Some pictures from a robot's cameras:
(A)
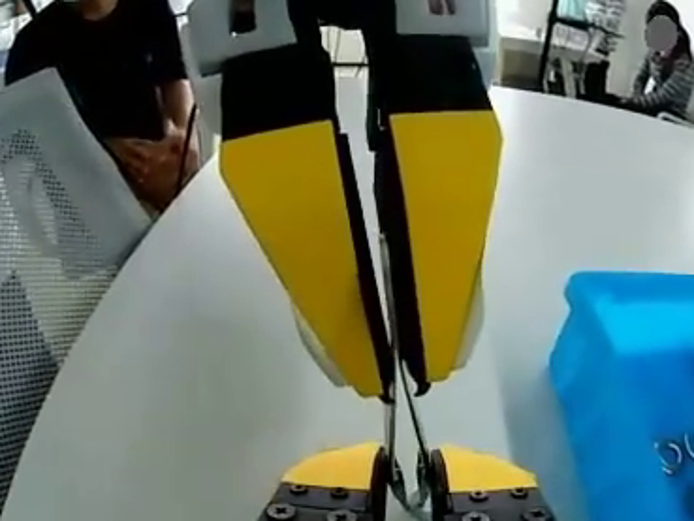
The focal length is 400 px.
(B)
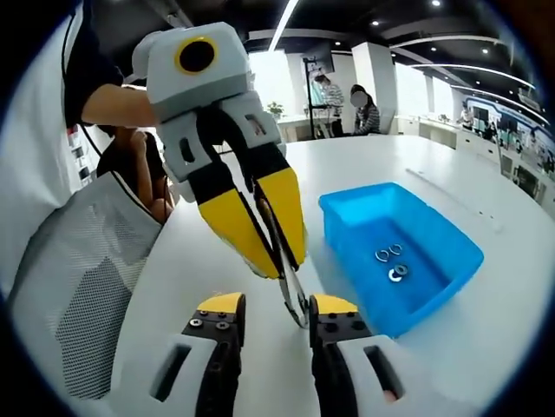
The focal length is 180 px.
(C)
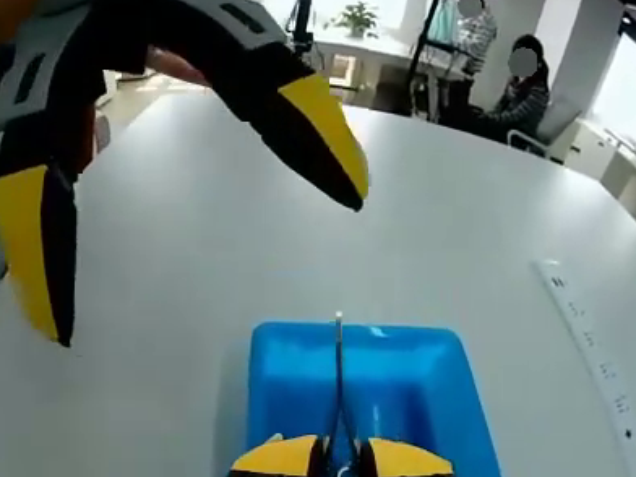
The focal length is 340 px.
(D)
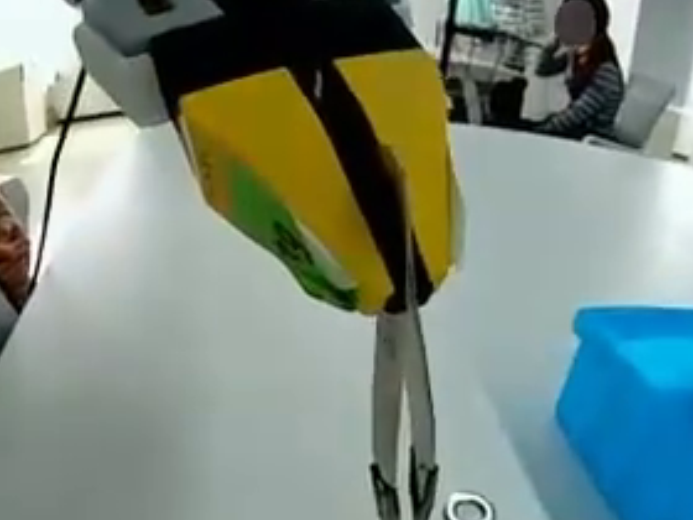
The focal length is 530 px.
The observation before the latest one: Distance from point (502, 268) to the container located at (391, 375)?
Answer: ~20.9 cm.
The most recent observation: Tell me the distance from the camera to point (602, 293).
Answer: ~33.1 cm.
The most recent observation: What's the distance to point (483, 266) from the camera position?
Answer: ~34.4 cm.
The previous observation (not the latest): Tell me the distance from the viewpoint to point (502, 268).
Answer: ~33.6 cm.
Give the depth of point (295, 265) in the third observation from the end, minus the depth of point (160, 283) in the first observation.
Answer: -15.4 cm.
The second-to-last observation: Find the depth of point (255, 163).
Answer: ~42.4 cm.
